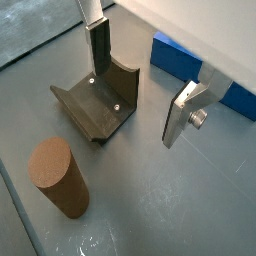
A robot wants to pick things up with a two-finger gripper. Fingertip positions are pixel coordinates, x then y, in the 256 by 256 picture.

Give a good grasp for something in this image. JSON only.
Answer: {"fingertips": [[35, 204], [82, 151]]}

